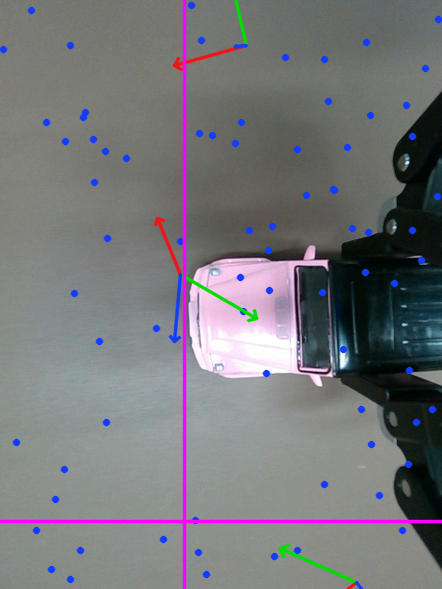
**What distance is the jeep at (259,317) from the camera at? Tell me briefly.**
The camera is 14.3 cm from the jeep at (259,317).

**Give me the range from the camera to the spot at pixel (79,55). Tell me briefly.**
I'd estimate 16.3 cm.

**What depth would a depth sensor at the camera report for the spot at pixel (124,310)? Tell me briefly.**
Its depth is about 16.5 cm.

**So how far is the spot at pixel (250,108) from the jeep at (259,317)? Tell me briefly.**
Roughly 10.2 cm in a straight line.

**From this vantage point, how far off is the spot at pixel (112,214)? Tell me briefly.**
Close to 16.5 cm.

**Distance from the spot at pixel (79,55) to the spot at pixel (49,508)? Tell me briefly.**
20.9 cm or so.

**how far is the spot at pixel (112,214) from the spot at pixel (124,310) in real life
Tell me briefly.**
approx 4.5 cm

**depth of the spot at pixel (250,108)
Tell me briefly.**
17.1 cm from the camera.

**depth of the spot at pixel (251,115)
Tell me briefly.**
Looks like 17.1 cm.

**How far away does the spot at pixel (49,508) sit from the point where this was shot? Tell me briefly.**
I'd estimate 16.2 cm.

